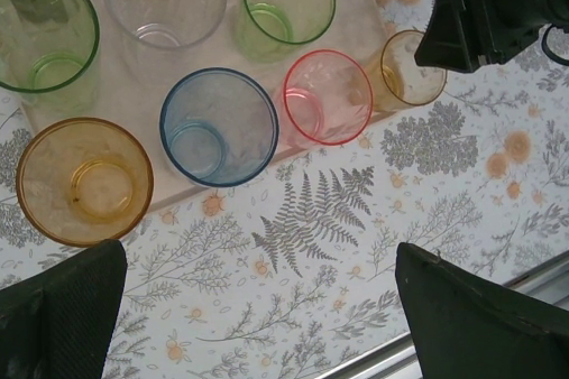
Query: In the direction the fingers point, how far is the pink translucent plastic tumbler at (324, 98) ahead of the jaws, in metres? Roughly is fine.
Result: 0.29 metres
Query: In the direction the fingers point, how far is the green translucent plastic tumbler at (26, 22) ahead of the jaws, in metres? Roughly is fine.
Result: 0.23 metres
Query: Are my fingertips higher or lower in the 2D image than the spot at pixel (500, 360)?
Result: Higher
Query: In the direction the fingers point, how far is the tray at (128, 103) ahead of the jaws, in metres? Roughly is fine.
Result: 0.26 metres
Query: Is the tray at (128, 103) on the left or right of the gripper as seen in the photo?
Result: Left
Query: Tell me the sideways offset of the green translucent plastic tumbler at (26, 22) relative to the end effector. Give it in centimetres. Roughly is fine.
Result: 18 centimetres to the left
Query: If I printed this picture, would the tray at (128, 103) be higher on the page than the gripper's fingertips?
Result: Yes
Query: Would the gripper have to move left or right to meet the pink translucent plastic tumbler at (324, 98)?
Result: Right
